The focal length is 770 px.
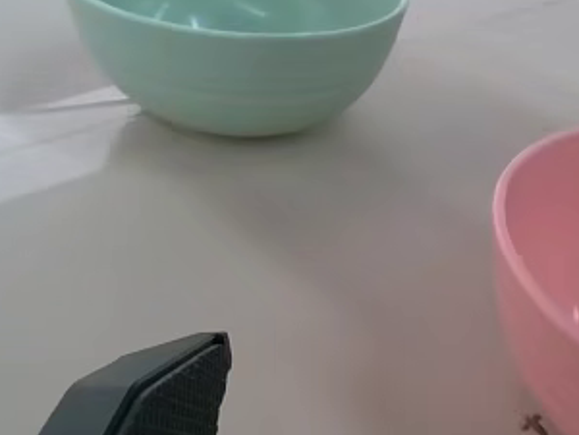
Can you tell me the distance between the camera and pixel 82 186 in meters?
0.294

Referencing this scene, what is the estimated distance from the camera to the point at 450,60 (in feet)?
1.352

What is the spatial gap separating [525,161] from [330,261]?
0.077 meters

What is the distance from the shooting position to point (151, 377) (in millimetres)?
84

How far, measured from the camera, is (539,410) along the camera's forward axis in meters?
0.199

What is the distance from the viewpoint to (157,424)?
8.0cm

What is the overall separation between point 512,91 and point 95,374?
0.335m

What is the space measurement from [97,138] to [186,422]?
249 millimetres

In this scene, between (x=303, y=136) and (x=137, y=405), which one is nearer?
(x=137, y=405)

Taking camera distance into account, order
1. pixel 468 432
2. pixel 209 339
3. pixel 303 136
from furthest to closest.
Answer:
pixel 303 136
pixel 468 432
pixel 209 339

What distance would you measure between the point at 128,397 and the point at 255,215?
20.4 centimetres

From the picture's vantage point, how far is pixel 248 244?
0.266 metres

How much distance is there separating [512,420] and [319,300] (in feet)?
0.237

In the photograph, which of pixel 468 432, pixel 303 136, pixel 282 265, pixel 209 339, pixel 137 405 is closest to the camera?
pixel 137 405

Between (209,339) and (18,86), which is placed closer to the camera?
(209,339)

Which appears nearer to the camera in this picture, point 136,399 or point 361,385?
point 136,399

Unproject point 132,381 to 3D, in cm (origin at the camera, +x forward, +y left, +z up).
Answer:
(8.2, 1.6, -1.7)

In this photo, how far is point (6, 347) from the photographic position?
0.223 m

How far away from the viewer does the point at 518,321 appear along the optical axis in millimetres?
169

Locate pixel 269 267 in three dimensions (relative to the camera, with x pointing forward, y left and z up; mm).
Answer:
(255, 6, -17)

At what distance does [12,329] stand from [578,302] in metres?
0.169

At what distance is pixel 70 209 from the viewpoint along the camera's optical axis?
0.281m

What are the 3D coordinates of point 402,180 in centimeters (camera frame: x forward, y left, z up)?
(30.3, -4.5, 1.4)
